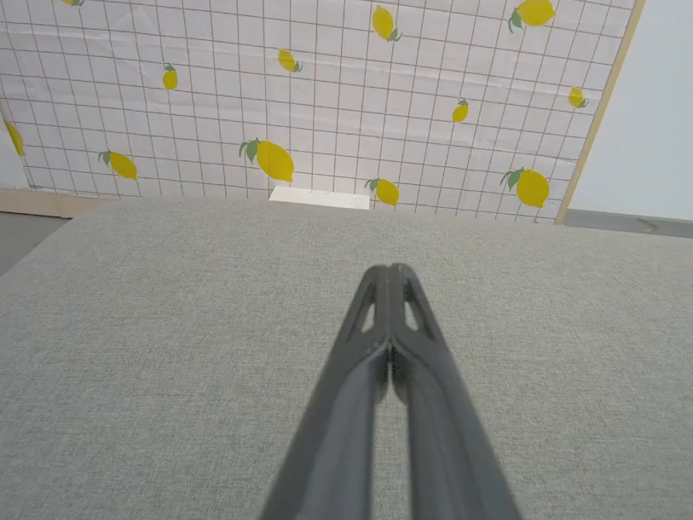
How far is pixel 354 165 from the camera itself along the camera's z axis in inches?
36.70

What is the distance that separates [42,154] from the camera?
3.149 ft

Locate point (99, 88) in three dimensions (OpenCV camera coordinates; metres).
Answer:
(-0.508, -0.355, 0.865)

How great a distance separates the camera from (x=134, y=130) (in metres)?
0.915

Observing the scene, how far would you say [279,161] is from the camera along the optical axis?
36.85 inches

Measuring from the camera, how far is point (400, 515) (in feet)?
0.623

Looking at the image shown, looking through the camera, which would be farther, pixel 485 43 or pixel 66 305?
pixel 485 43

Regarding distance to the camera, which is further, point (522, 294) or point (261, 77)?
point (261, 77)

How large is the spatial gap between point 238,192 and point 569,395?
2.856 ft

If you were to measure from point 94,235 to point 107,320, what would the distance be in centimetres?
14.1

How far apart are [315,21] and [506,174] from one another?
51.6cm

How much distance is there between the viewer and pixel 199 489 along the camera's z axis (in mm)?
195

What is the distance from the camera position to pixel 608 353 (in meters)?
0.274

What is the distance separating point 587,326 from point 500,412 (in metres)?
0.117

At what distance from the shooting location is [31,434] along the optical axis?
217 millimetres

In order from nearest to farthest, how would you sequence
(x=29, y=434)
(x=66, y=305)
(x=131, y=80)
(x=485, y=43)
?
(x=29, y=434) → (x=66, y=305) → (x=485, y=43) → (x=131, y=80)

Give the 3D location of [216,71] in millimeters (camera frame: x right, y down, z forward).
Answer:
(-258, -379, 831)

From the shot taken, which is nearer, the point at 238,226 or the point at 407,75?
the point at 238,226

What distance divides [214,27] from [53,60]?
343 mm

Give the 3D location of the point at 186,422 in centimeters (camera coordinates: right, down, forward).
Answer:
(-8.4, 8.5, 22.3)

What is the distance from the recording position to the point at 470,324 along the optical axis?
11.46 inches

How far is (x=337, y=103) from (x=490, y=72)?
31.5 cm

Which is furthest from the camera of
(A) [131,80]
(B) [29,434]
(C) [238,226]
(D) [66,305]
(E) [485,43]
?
(A) [131,80]
